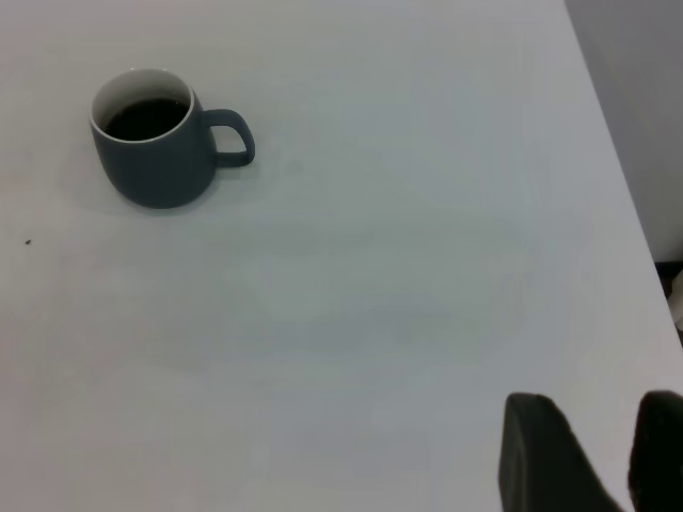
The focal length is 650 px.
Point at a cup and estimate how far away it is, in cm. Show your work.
Position in the image: (162, 171)
Opposite edges: (126, 72), (203, 190)
Size in the image = sqrt((203 - 126)^2 + (190 - 72)^2) = 141 px
True size: about 11.3 cm
Depth = focal length * true size / size in the image = 650 * 11.3 / 141 = 52.1 cm
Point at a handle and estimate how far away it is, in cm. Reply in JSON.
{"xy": [215, 117], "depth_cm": 55.1}
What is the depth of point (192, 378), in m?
0.482
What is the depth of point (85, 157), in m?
0.578
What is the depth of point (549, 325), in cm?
51.2
